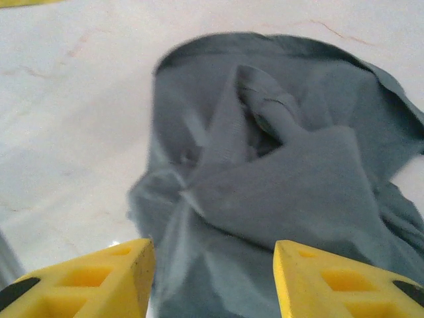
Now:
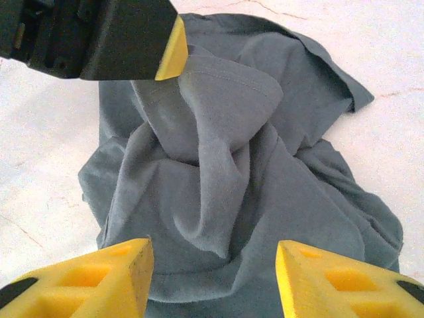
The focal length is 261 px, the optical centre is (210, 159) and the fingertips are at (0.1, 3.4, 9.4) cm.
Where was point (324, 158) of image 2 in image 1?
[394, 207]
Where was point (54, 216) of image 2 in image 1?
[99, 231]
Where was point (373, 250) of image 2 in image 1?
out of view
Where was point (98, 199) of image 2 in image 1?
[145, 222]
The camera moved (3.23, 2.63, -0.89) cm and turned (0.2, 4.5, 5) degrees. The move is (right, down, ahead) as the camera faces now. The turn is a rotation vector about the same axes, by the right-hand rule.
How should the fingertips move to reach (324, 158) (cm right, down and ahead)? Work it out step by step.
Match in image 1: (394, 207)
Lens distortion: small
Corrected for the turn = (394, 207) rotated by (-0.2, -4.5, -5) degrees = (368, 191)
Disparity in x = 368 − 324 = 44 px
Pixels from centre = 368 − 210 = 158 px
Depth = (focal length × move right − pixels from centre × move ahead) ÷ disparity = (261 × 3.23 − 158 × (-0.89)) ÷ 44 = (843.03 − (-140.62)) ÷ 44 = 983.65 ÷ 44 = 22.4 cm
Right of the camera = (x − centre x) × depth ÷ focal length = (324 − 210) × 22.4 ÷ 261 = 9.8 cm
Down from the camera = (y − centre y) × depth ÷ focal length = (158 − 159) × 22.4 ÷ 261 = -0.1 cm
Offset = (right, down, depth) − fingertips = (9.8, -0.1, 22.4) − (0.1, 3.4, 9.4) = (9.7, -3.5, 13.0) cm
If I closed now, would that point be between the fingertips? no
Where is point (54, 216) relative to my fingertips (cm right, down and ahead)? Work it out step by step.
Match in image 1: (99, 231)
Lens distortion: small
Corrected for the turn = (99, 231) rotated by (-0.2, -4.5, -5) degrees = (81, 245)
Disparity in y = 245 − 216 = 29 px
Pixels from centre = 245 − 159 = 86 px
Depth = (focal length × move down − pixels from centre × move ahead) ÷ disparity = (261 × 2.63 − 86 × (-0.89)) ÷ 29 = (686.43 − (-76.54)) ÷ 29 = 762.97 ÷ 29 = 26.3 cm
Right of the camera ≈ -15.9 cm
Down from the camera ≈ 5.9 cm
Offset = (right, down, depth) − fingertips = (-15.9, 5.9, 26.3) − (0.1, 3.4, 9.4) = (-16.0, 2.5, 16.9) cm
If I closed now, would that point be between the fingertips? no
